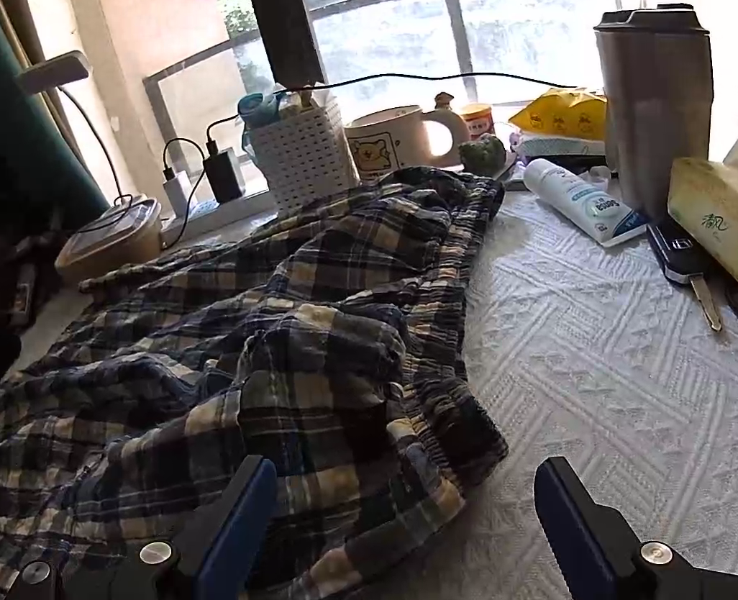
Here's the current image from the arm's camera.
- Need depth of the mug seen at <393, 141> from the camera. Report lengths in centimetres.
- 46 centimetres
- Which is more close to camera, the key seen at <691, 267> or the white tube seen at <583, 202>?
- the key
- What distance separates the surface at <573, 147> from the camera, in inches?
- 15 inches
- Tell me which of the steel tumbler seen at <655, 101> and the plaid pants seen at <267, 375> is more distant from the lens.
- the steel tumbler
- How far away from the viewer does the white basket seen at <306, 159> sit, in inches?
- 19 inches
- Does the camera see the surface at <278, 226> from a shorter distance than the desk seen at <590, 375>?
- no
